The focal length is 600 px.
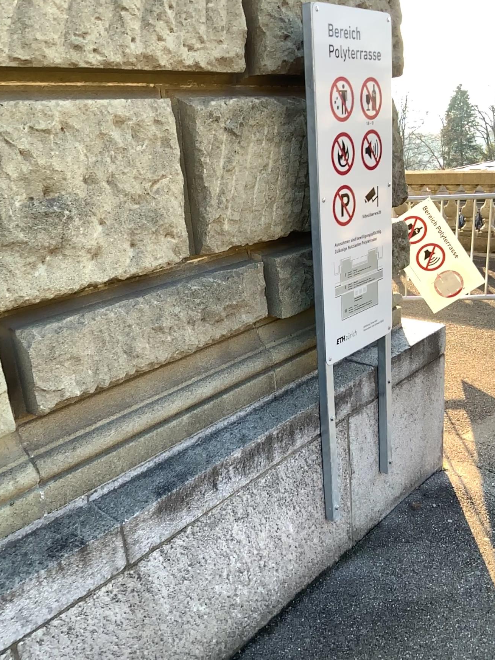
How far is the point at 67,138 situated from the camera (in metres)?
1.40

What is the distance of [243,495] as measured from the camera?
186cm

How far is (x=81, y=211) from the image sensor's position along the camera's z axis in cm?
143

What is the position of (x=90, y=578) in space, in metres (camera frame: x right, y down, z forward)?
(-0.38, 0.60, 1.48)

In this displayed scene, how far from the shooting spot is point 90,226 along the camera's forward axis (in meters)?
1.45

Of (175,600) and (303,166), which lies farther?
(303,166)

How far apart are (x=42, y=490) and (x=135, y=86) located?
1.04 meters

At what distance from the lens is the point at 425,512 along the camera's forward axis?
258 cm

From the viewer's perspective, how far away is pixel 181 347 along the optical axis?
1.75 metres

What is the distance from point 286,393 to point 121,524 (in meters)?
0.80

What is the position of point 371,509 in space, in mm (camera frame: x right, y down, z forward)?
(506, 733, 2477)

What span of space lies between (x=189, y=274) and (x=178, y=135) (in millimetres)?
401

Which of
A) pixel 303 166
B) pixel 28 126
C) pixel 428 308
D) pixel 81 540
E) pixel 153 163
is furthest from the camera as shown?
pixel 428 308

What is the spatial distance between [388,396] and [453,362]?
211 cm

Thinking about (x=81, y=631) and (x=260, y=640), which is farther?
(x=260, y=640)

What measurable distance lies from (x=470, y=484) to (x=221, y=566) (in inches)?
48.6

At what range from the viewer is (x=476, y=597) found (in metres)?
2.13

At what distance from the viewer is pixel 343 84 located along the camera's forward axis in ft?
6.08

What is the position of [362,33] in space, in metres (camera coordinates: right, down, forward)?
(0.36, -0.94, 1.86)

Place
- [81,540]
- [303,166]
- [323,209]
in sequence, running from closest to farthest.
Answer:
[81,540] → [323,209] → [303,166]

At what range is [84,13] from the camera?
137 centimetres

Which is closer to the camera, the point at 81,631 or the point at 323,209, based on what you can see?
the point at 81,631

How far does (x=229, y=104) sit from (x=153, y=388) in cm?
86
